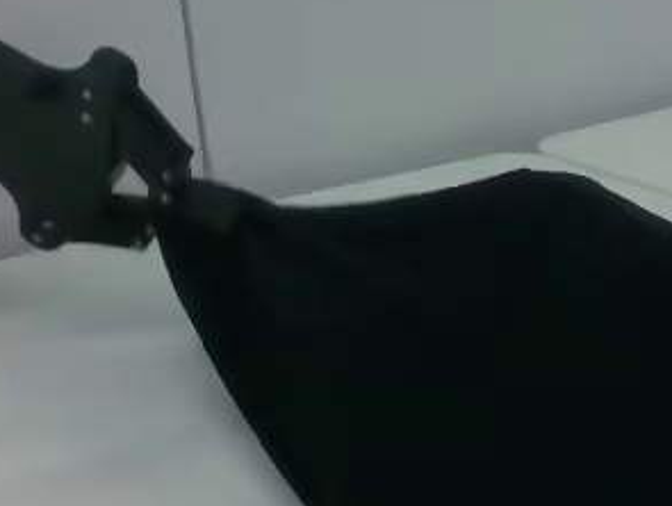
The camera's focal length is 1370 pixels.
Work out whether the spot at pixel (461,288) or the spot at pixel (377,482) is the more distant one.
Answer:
The spot at pixel (461,288)
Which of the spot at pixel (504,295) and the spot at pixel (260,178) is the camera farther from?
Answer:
The spot at pixel (260,178)
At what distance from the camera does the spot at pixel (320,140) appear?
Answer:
836 millimetres
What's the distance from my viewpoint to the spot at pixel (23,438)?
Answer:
523 millimetres
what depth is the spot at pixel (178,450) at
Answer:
500 millimetres
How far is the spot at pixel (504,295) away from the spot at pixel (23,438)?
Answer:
197 millimetres
